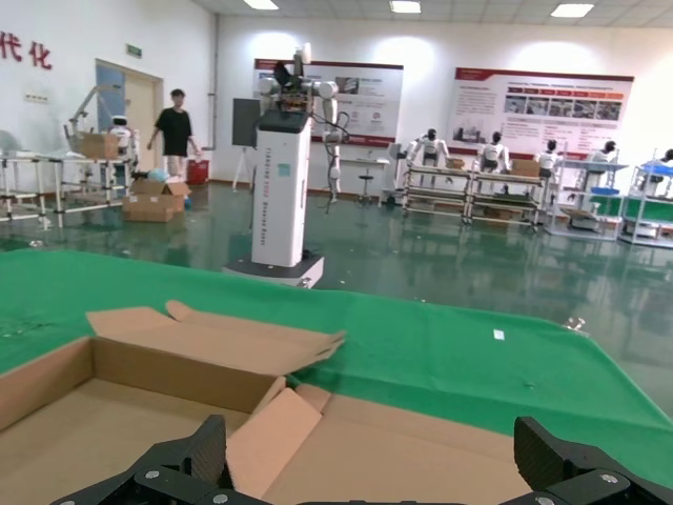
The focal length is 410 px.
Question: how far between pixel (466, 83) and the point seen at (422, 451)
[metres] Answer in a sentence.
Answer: A string stretched from pixel (466, 83) to the point seen at (422, 451) would measure 6.81 meters.

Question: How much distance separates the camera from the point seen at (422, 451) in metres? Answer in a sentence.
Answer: Looking through the camera, the point seen at (422, 451) is about 0.41 meters away.

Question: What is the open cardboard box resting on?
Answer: A green-covered table

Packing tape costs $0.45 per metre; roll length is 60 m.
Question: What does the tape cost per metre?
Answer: The tape costs $0.45 per metre.

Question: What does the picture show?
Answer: An open cardboard box on a green-covered table, with black gripper fingers in front and a large room of robots and shelving behind.

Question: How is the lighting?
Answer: Bright, from ceiling lights

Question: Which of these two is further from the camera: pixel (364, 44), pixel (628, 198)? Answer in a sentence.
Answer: When pixel (364, 44) and pixel (628, 198) are compared by camera distance, the farther is pixel (364, 44).

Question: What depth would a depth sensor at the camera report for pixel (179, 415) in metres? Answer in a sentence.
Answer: In this image, the depth of pixel (179, 415) is roughly 0.44 meters.

